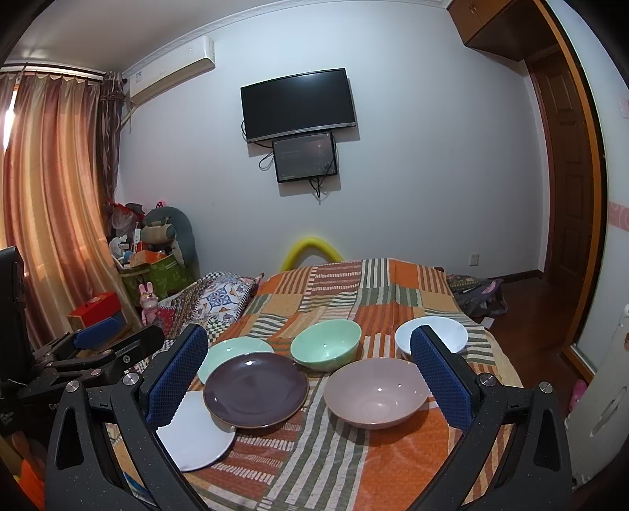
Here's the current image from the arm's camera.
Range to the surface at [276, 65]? 129.9 centimeters
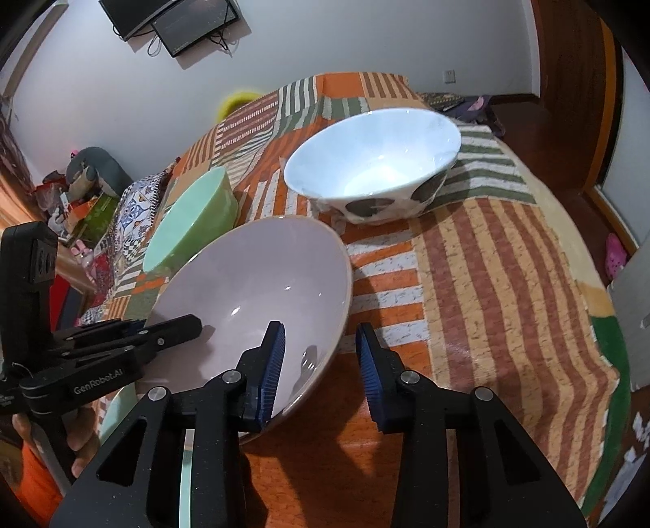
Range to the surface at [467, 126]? 21.2 centimeters
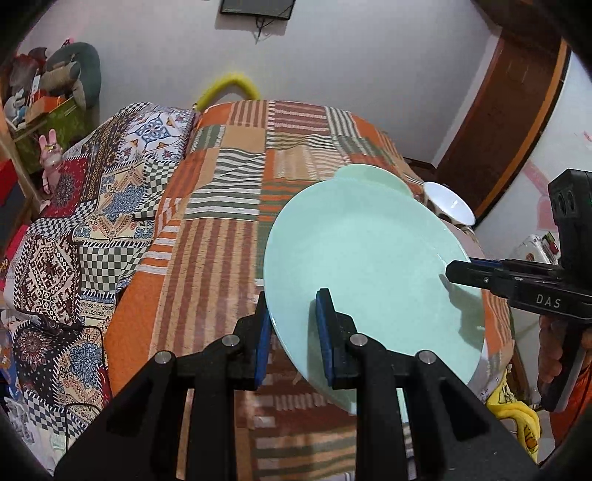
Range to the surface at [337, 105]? 142.2 centimeters
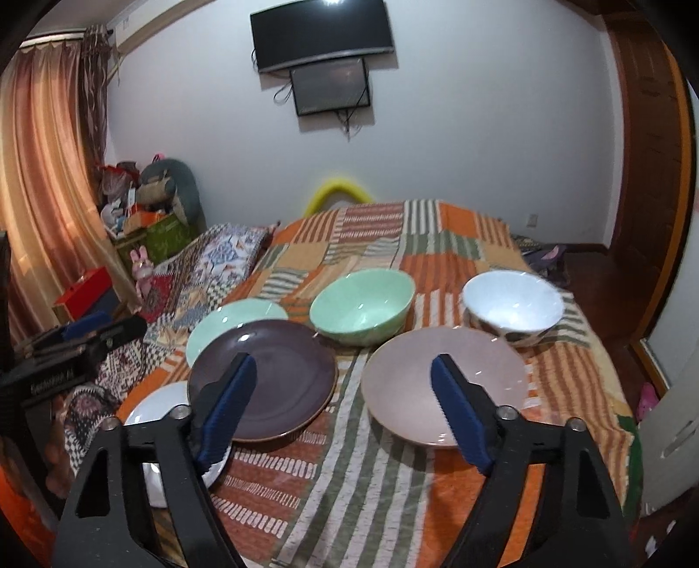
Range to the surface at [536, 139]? 112.1 centimeters
